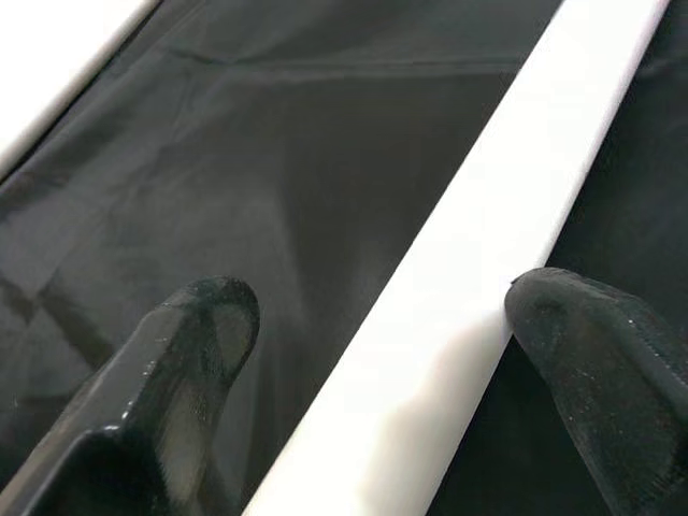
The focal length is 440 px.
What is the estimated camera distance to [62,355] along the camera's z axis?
199 millimetres

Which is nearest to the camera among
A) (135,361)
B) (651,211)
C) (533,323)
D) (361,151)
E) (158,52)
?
(135,361)

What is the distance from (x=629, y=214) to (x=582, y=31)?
6.0cm

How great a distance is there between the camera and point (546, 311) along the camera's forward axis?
8.6 cm

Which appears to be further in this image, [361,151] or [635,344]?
[361,151]

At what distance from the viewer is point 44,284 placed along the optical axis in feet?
0.750

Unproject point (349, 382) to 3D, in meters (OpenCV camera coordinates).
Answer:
(0.001, 0.029, 0.106)

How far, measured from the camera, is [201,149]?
0.702 feet

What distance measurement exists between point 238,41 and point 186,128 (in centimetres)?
6.3

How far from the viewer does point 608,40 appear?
0.133 meters

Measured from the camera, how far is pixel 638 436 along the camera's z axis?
0.063m

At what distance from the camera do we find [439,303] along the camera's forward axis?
109mm

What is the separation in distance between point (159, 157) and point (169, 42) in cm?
10.9

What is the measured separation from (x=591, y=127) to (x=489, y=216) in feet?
0.133

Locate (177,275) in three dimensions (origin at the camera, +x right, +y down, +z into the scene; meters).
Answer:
(-0.073, 0.007, 0.190)

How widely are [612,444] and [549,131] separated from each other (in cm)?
8.7

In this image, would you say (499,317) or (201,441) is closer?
(201,441)

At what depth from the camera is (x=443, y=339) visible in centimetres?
10.5

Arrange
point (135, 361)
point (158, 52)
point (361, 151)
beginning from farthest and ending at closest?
point (158, 52) → point (361, 151) → point (135, 361)

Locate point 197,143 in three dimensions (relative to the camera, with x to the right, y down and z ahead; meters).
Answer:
(-0.075, -0.058, 0.219)

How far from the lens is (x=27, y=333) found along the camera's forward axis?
0.215 m

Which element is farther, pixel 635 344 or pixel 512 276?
pixel 512 276

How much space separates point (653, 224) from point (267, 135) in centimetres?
15.8
